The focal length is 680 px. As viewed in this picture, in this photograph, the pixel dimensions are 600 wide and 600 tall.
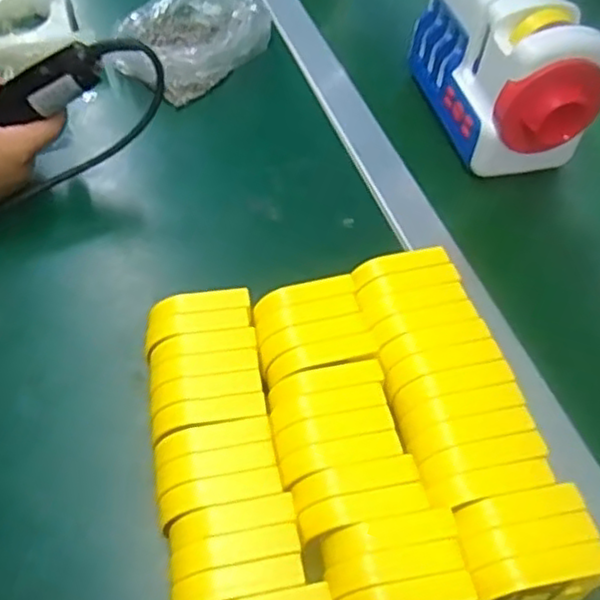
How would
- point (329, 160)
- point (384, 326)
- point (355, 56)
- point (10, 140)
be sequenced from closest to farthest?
1. point (384, 326)
2. point (10, 140)
3. point (329, 160)
4. point (355, 56)

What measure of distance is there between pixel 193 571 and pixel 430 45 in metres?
0.506

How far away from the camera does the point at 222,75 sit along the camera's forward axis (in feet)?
2.192

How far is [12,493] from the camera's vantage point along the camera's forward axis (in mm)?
426

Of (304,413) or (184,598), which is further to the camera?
(304,413)

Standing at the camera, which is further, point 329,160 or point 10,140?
point 329,160

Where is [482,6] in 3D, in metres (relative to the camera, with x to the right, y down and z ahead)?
(0.150, -0.242, 0.565)

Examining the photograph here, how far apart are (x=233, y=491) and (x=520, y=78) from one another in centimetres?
37.4

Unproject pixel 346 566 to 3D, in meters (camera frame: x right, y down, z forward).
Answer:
(0.025, 0.143, 0.369)

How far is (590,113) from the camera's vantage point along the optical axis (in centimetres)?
54.8

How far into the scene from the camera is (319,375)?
430 millimetres

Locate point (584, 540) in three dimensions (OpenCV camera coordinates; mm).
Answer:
(150, 127, 369)

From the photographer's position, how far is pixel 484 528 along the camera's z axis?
377 millimetres

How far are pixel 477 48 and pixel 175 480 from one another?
16.83 inches

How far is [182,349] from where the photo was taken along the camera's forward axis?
44.2 cm

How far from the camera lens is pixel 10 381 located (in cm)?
47.8

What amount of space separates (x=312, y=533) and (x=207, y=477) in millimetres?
67

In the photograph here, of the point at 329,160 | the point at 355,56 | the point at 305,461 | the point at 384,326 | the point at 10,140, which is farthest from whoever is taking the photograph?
the point at 355,56

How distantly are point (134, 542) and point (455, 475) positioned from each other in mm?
199

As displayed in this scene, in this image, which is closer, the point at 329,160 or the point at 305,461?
the point at 305,461

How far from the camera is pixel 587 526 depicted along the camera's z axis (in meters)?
0.373

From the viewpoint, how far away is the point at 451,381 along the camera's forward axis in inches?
16.79
